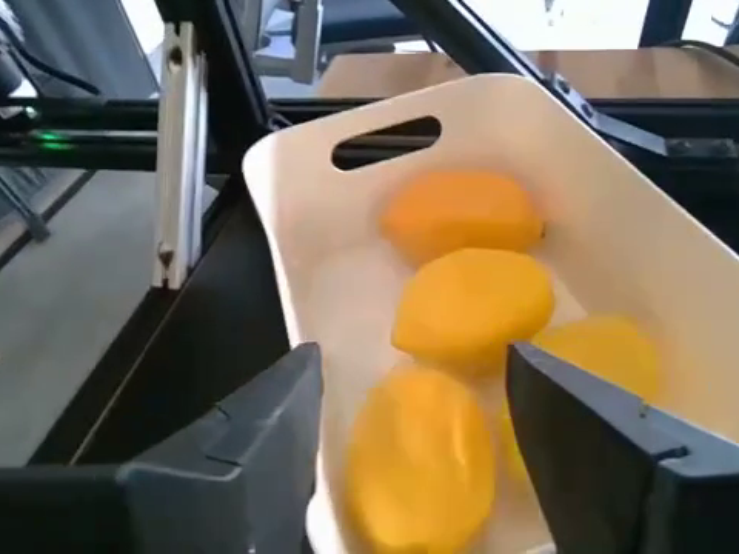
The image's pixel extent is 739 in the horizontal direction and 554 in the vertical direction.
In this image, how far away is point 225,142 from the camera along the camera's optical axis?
0.320m

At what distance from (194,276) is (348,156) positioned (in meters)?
0.118

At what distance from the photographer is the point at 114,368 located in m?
0.260

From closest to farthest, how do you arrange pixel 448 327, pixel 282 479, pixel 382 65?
pixel 282 479
pixel 448 327
pixel 382 65

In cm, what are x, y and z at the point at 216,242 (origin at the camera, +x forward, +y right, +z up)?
(32.6, -9.9, 2.2)

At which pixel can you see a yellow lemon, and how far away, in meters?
(422, 443), 0.164 meters

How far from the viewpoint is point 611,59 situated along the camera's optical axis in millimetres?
407

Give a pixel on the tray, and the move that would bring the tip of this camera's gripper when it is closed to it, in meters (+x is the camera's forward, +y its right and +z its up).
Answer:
[675,277], offset (0.060, 0.093, 0.019)

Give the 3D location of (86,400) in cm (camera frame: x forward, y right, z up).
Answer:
(24.9, -14.1, -6.2)

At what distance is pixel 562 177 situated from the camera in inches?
8.88

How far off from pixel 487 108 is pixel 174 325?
0.202m

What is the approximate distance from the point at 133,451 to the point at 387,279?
0.478 ft

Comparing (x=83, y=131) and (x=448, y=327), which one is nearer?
(x=448, y=327)

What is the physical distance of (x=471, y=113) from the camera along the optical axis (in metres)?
0.247

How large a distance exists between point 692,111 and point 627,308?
0.179 m

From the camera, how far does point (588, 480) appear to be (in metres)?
0.072

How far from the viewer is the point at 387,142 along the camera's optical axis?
0.284 meters

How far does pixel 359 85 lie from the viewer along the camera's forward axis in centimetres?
44.3

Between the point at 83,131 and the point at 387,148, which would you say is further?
the point at 83,131
